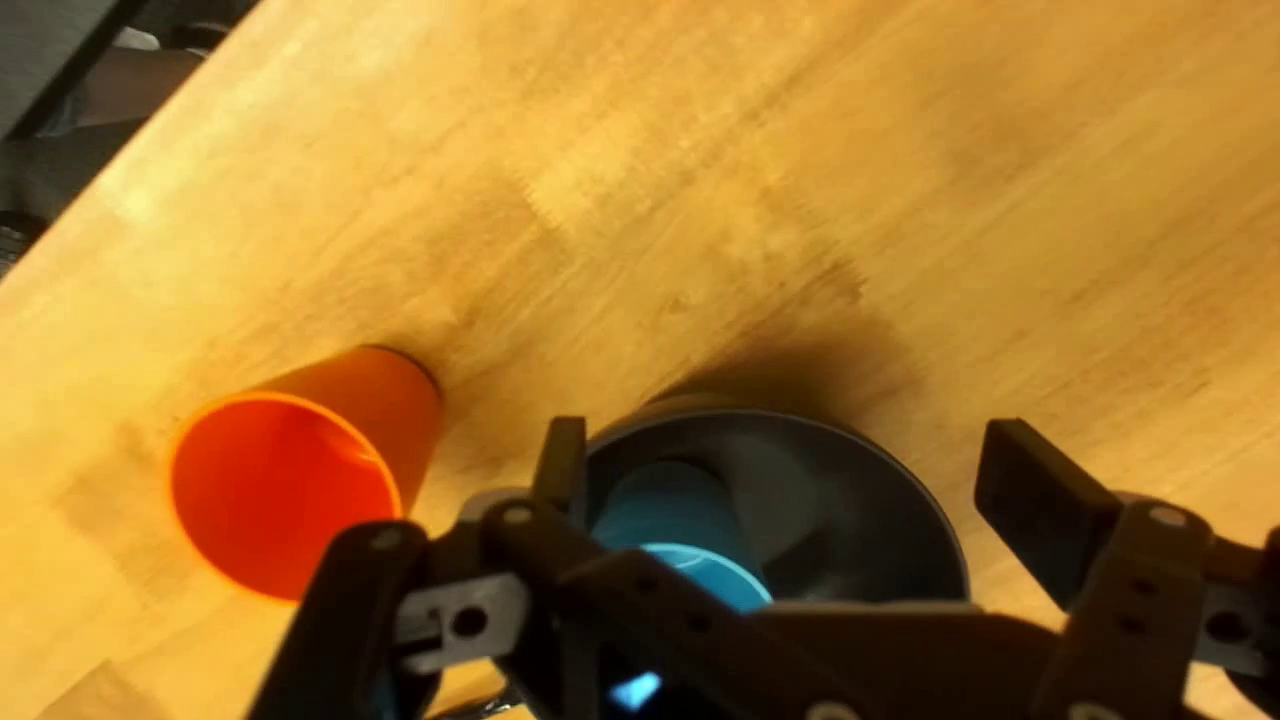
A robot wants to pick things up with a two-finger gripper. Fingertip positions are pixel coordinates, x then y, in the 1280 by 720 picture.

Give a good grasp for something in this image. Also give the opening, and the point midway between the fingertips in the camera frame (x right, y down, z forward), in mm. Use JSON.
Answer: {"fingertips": [[272, 345], [322, 567]], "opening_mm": 88, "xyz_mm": [-124, 35, 264]}

